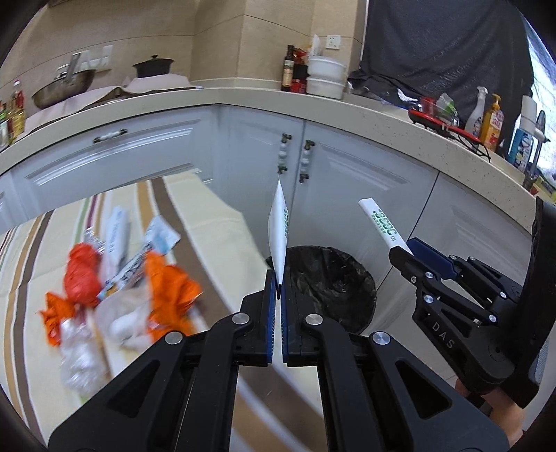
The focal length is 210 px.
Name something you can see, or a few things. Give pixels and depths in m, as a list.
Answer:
- striped tablecloth (215, 240): 0.270 m
- black-lined bin (333, 278): 0.537 m

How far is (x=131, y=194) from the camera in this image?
1.123ft

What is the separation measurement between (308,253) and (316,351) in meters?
0.477

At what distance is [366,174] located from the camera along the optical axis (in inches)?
17.41

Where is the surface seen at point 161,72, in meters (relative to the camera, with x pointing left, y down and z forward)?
(0.499, -0.643, 0.633)

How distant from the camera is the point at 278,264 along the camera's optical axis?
0.384ft

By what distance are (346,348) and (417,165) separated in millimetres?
413

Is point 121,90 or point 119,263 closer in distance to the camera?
point 119,263

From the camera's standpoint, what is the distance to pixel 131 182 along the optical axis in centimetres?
59.1

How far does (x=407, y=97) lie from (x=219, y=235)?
943 millimetres

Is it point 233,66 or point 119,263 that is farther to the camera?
point 233,66

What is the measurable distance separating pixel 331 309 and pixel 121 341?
0.456m

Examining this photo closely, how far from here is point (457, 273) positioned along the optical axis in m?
0.126

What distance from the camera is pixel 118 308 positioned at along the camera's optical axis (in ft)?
0.410

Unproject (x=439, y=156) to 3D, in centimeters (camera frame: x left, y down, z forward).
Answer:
(-28.3, -12.1, 28.8)

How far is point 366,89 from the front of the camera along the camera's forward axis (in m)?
0.761

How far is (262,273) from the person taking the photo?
0.236 m

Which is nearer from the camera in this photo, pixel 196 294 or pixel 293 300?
pixel 293 300
